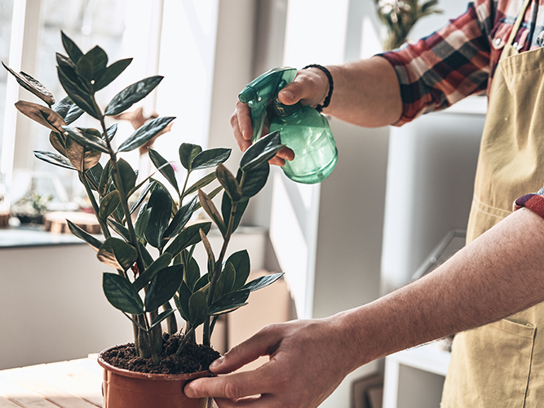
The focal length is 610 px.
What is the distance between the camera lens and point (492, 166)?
3.25 feet

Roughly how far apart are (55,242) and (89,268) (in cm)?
16

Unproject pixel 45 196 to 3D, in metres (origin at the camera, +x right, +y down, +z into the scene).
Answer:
(-0.80, -0.03, 2.15)

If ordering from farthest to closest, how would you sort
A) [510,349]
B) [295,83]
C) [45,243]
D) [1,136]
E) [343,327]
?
[1,136] > [45,243] > [510,349] > [295,83] > [343,327]

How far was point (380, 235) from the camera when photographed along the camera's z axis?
2.48 meters

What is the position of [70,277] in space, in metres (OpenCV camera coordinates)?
(-0.63, 0.23, 1.89)

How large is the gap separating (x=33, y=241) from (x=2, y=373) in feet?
2.80

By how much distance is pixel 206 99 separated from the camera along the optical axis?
243 cm

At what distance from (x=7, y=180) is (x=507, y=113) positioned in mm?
1743

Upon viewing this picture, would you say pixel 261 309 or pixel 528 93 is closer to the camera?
pixel 528 93

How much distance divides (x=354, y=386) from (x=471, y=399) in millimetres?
1331

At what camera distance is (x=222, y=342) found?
2.18 metres

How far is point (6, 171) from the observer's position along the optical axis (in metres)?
2.14

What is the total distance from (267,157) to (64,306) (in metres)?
1.53

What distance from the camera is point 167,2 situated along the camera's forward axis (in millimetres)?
2483

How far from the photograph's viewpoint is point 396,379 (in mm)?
1765

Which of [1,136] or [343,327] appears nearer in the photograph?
[343,327]

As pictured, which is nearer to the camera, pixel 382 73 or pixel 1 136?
pixel 382 73

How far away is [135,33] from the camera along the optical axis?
2414 mm

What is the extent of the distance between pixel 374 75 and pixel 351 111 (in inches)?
3.5

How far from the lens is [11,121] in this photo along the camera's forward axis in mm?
2142

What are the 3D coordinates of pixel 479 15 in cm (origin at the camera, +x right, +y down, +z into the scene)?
(39, -35, 112)

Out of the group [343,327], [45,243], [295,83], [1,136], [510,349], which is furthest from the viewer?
[1,136]
